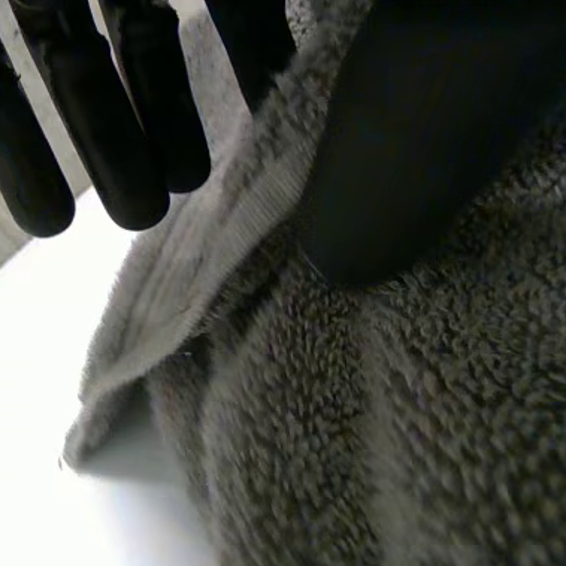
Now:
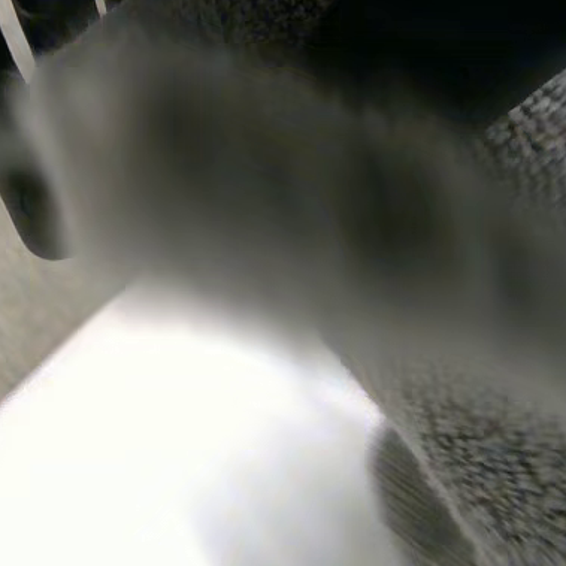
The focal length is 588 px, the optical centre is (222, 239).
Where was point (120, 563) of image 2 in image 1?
out of view
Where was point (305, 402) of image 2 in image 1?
[34, 514]
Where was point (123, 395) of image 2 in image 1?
out of view
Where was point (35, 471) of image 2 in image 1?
out of view
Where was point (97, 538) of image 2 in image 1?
out of view
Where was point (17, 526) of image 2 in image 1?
out of view
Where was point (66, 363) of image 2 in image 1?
out of view
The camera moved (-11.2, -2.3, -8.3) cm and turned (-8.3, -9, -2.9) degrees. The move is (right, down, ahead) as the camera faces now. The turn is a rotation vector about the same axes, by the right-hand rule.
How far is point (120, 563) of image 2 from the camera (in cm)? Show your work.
In image 1: out of view, so can't triangulate
Estimated depth ≈ 38.1 cm
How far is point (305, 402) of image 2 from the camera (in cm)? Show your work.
In image 1: (34, 514)
Lens distortion: small
Corrected for the turn = (34, 514) rotated by (8.3, 9, 2.9) degrees = (129, 402)
Shift in x = 129 − 305 = -176 px
Pixels from centre = 129 − 222 = -93 px
Depth = (focal length × move right − pixels from centre × move ahead) / shift = (588 × (-11.2) − (-93) × (-8.3)) / (-176) = (-6585.6 − 771.9) / (-176) = -7357.5 / (-176) = 41.8 cm
